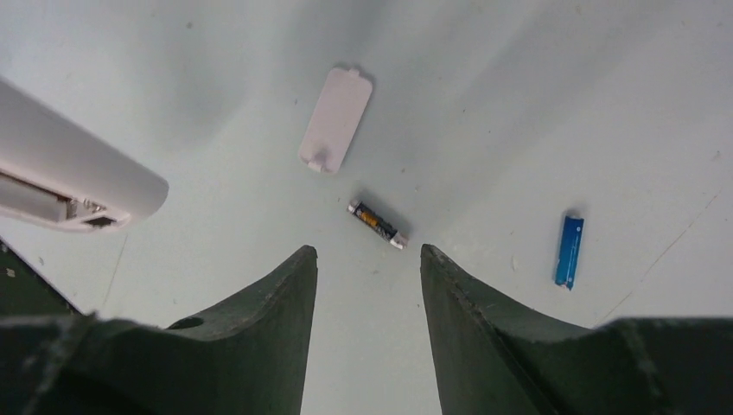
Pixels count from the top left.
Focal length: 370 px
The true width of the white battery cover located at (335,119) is 3 centimeters.
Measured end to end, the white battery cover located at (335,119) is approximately 6 centimeters.
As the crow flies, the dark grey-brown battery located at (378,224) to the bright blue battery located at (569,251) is 11 centimeters.
